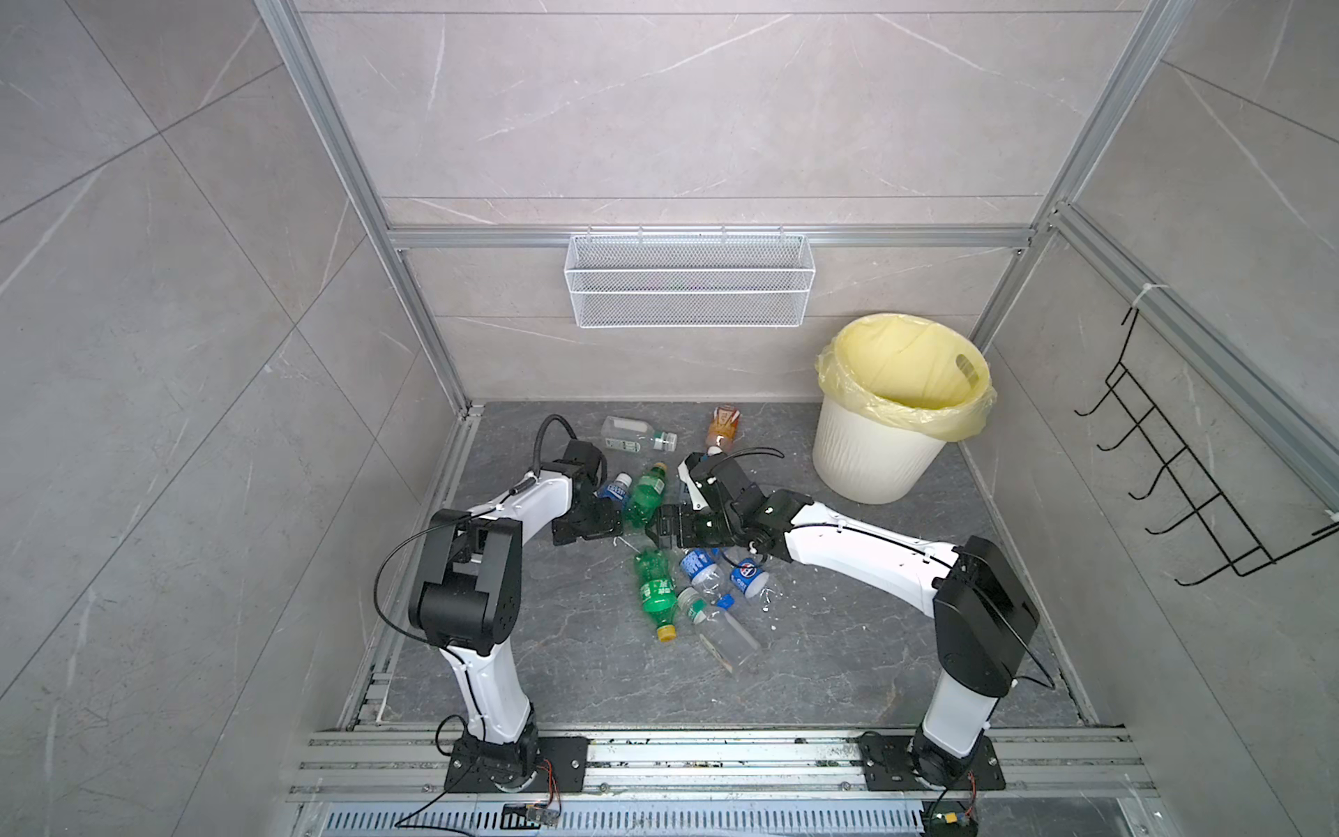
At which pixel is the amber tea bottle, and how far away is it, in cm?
(724, 420), 112.2 cm
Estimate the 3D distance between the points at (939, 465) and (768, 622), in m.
0.54
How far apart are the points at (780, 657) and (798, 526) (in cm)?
37.0
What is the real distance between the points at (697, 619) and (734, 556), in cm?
13.9
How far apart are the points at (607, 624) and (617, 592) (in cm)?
6.0
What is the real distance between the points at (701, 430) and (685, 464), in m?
0.38
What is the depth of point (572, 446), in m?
0.82
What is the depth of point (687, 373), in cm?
120.2
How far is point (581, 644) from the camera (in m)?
0.86
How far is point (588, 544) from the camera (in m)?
0.96
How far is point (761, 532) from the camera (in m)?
0.62
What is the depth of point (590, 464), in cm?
83.1
